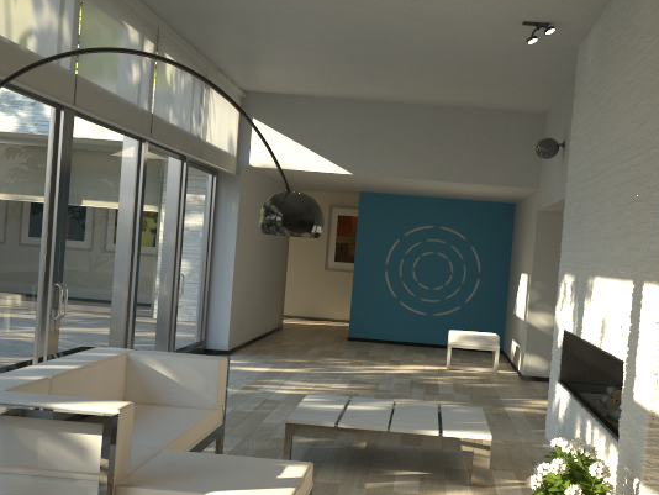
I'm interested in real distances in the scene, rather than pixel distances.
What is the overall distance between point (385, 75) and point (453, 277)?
5742 millimetres

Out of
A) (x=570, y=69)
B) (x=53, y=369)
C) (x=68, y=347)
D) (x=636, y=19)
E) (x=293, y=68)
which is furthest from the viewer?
(x=293, y=68)

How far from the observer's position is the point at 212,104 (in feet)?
36.7

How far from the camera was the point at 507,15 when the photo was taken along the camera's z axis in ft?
25.1

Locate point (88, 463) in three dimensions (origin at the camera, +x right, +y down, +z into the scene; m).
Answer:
(-0.92, 0.82, 4.20)

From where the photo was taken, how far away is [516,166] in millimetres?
12447

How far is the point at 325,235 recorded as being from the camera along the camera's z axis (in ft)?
65.5

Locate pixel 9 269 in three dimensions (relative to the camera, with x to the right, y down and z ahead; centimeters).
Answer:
(-181, 13, 633)

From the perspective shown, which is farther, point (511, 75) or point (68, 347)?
point (511, 75)

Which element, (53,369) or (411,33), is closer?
(53,369)

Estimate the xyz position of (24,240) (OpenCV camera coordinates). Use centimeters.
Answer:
(-178, -4, 653)

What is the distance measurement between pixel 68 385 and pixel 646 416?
2.68 m

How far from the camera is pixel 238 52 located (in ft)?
33.3

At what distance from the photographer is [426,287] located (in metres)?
16.0

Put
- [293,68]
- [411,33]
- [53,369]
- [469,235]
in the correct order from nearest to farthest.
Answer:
[53,369] < [411,33] < [293,68] < [469,235]

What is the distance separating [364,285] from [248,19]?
7.87m

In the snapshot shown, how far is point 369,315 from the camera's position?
52.6 ft

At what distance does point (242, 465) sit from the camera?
4.69 meters

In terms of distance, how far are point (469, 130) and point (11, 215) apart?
23.5ft

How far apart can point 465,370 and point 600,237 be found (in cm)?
667

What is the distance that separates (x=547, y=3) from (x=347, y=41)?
234 centimetres

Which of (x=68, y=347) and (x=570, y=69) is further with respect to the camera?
(x=570, y=69)

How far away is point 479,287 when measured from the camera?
15886 millimetres
